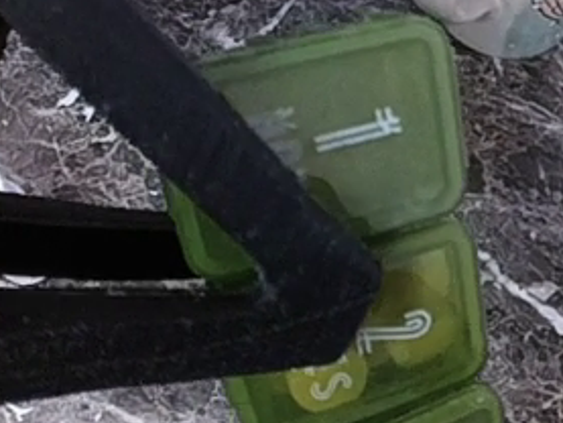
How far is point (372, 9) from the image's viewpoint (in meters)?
0.326

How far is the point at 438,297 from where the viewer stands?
100mm

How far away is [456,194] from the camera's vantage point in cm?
9.5

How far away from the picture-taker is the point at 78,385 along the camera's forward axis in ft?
0.255

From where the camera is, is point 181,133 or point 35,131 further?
point 35,131

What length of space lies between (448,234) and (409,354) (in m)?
0.019

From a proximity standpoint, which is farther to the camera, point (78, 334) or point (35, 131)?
point (35, 131)

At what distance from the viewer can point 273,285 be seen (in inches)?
3.29

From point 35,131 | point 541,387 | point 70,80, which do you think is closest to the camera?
point 70,80

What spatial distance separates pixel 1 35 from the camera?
0.334 ft

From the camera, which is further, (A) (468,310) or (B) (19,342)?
(A) (468,310)

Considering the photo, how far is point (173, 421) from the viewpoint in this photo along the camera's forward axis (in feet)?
0.872

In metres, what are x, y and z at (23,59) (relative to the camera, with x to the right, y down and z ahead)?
(-0.130, -0.072, 0.328)

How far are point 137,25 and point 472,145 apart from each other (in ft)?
0.832

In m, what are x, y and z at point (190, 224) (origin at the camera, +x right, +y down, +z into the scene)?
(-0.011, 0.002, 0.087)

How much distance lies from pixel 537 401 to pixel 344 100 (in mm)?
214

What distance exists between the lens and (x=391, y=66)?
0.286 feet

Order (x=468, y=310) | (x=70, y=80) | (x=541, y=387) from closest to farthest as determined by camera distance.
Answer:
(x=70, y=80)
(x=468, y=310)
(x=541, y=387)

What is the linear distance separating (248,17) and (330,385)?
258mm

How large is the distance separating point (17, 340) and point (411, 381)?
0.059m

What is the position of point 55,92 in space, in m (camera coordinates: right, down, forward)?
(-0.109, -0.054, 0.320)

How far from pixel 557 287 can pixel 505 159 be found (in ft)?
0.203

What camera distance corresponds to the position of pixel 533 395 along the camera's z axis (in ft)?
0.850
